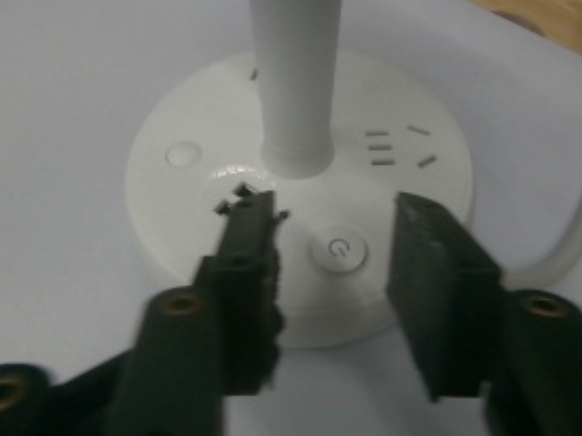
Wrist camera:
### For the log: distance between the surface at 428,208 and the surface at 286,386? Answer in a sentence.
The Euclidean distance from the surface at 428,208 to the surface at 286,386 measures 0.078 m.

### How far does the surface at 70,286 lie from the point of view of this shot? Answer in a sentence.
From the viewpoint of this photo, the surface at 70,286 is 0.163 m away.

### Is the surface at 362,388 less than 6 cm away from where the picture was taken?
nope

